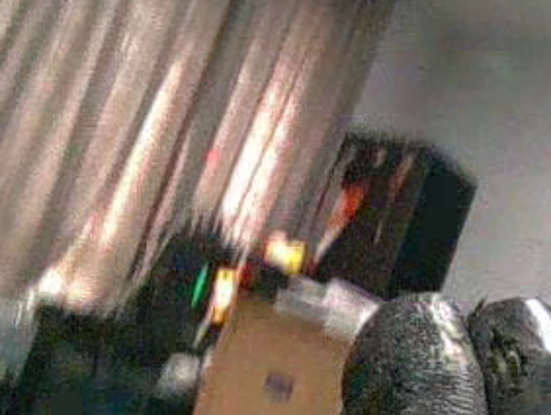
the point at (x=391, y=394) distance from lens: 0.070 m
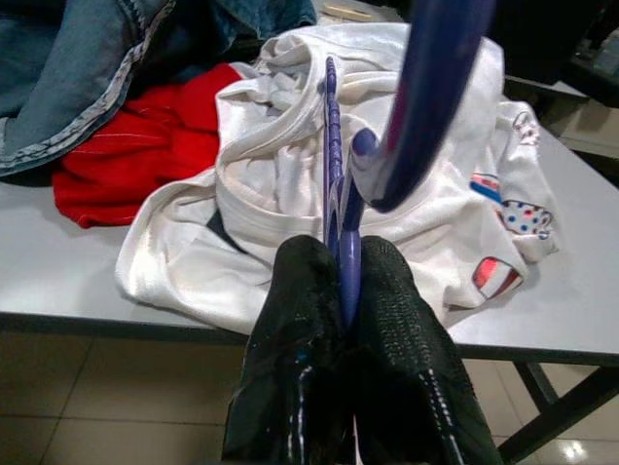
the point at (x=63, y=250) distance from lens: 0.226 m
